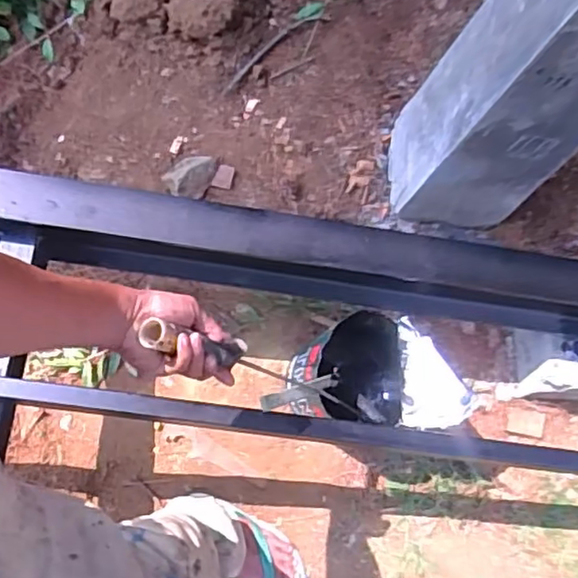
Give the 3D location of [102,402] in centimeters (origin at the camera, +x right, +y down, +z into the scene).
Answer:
(-24.7, 15.0, 80.6)

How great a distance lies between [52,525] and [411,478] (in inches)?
30.41

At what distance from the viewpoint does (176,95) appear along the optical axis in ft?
4.19

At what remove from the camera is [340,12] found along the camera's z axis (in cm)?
139.9

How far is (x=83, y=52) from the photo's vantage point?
4.392 ft

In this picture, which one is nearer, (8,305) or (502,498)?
(8,305)

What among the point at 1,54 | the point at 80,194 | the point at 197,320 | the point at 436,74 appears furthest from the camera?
the point at 1,54

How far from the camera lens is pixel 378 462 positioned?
1.16m

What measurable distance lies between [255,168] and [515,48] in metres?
0.52

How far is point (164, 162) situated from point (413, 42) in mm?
637

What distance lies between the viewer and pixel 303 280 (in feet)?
3.52

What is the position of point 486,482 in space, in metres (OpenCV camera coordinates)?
(0.350, 0.351, 1.156)

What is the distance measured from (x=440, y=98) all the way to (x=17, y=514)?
0.95m

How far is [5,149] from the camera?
1.27 metres

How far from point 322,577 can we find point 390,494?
0.19 meters

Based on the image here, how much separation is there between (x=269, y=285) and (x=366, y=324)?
175 mm

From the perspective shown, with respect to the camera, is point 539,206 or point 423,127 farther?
point 539,206

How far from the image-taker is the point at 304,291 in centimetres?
109.2

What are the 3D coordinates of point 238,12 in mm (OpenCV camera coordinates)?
(-103, -536, 1243)

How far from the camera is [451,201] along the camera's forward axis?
1231mm

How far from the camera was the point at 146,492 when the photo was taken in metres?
1.11

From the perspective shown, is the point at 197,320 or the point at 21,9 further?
the point at 21,9

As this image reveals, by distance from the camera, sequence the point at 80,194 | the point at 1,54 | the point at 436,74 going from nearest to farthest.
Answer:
the point at 80,194 < the point at 436,74 < the point at 1,54
